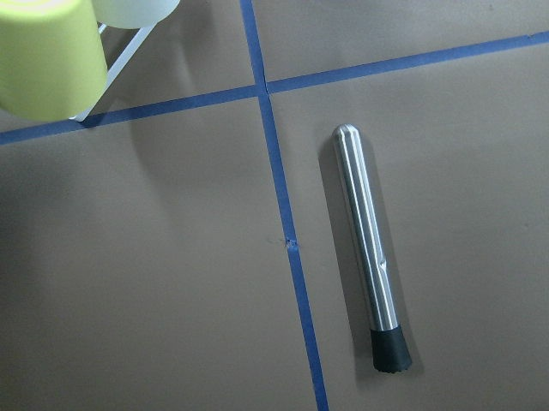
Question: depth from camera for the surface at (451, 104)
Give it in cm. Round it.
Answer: 34 centimetres.

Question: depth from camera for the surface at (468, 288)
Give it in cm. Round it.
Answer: 35 centimetres.

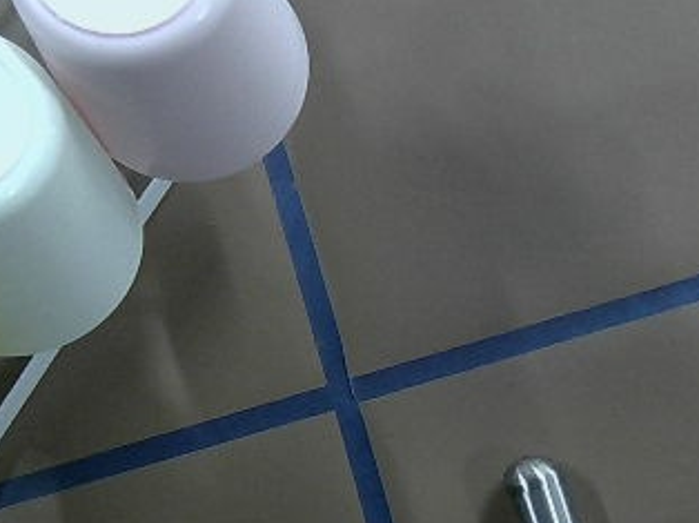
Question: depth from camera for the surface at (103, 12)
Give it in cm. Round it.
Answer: 26 centimetres.

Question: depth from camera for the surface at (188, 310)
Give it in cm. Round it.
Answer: 41 centimetres.

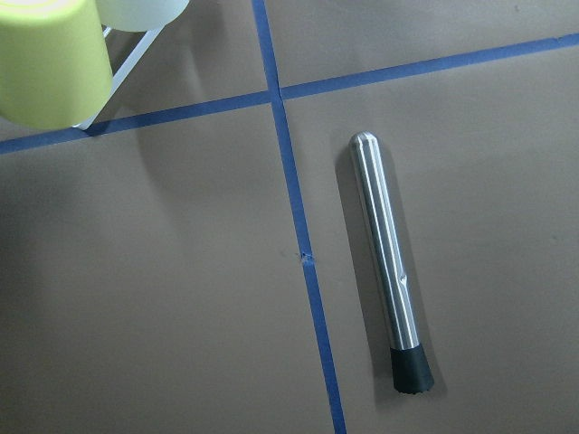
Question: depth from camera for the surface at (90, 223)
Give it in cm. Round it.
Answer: 34 centimetres.

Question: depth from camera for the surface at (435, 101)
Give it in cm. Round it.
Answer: 34 centimetres.

